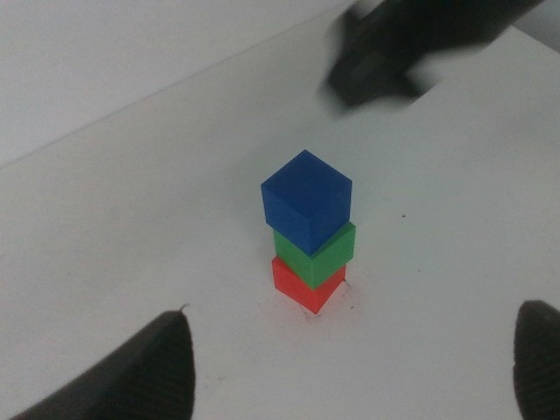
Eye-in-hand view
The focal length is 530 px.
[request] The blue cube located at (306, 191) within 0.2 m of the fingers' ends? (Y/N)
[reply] N
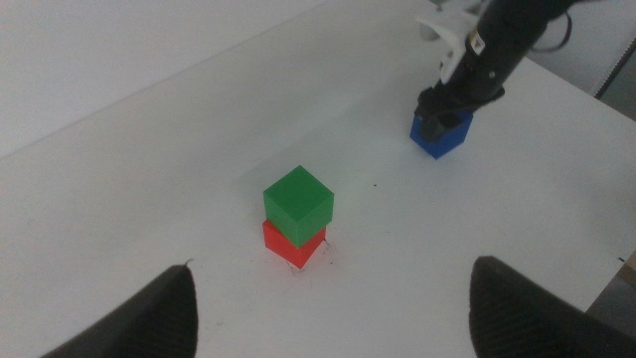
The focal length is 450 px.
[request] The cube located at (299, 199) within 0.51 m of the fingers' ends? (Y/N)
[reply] Y
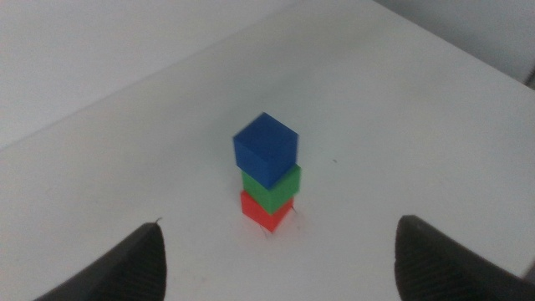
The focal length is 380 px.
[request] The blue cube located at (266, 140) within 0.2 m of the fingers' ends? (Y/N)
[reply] N
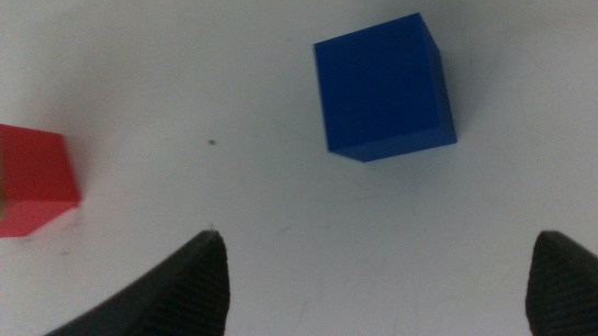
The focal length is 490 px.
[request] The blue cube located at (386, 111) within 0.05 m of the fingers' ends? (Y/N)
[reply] N
